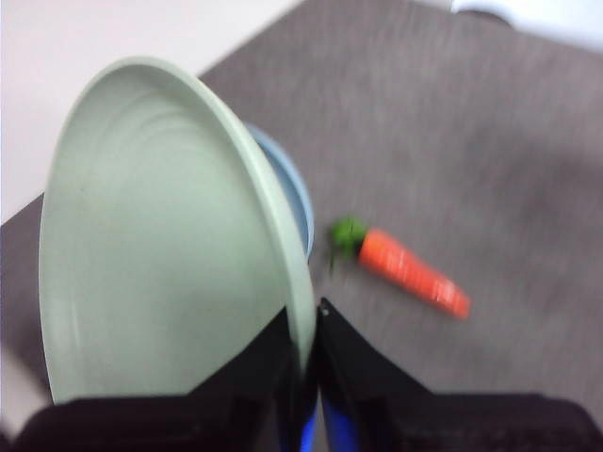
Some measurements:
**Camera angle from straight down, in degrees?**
35°.

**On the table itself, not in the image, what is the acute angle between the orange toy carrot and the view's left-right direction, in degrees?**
35°.

